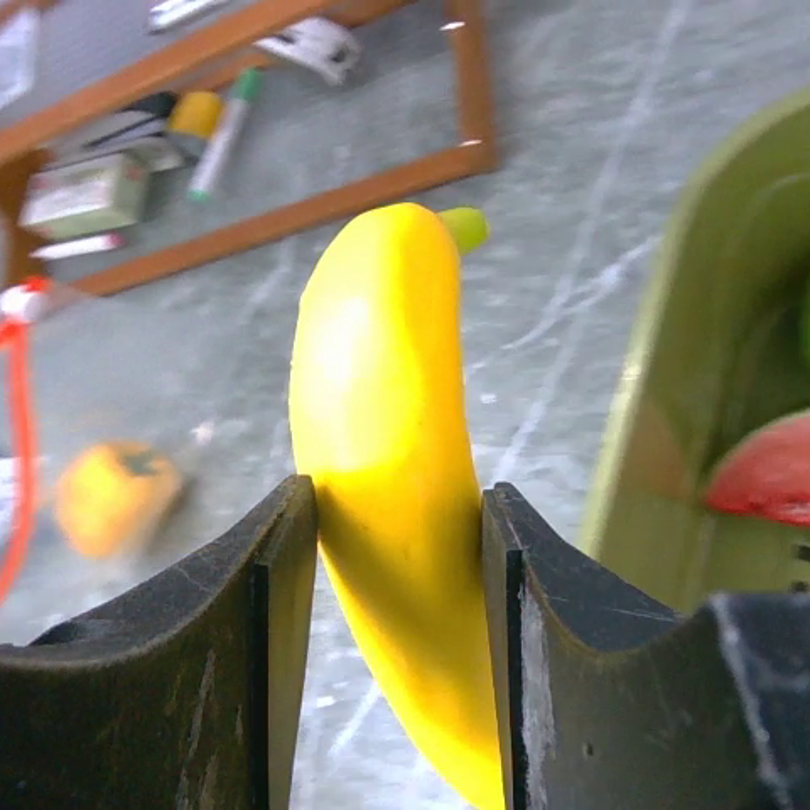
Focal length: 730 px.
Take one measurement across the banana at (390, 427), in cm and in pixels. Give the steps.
True size: about 11.0 cm
Opposite edges: (383, 208), (401, 724)
Apparent size = sqrt((401 - 383)^2 + (724 - 208)^2) = 516 px
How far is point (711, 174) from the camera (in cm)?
27.2
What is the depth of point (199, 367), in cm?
59.9
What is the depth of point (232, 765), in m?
0.08
